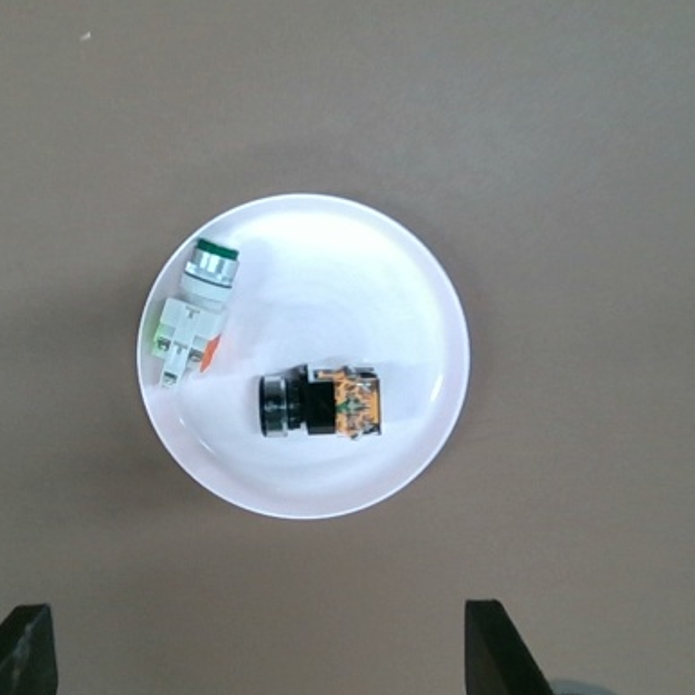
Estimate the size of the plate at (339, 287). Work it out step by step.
Actual size ≈ 18.5 cm
Opposite edges: (137, 356), (469, 356)
Apparent size = 469 − 137 = 332 px
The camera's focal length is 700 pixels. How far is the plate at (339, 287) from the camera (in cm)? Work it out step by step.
Depth = focal length × actual size ÷ apparent size = 700 × 18.5 ÷ 332 = 39.0 cm
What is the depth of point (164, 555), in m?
0.43
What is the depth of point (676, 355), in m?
0.40
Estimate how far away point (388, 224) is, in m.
0.38
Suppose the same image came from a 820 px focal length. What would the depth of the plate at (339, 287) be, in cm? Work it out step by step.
Depth = focal length × actual size ÷ apparent size = 820 × 18.5 ÷ 332 = 45.7 cm
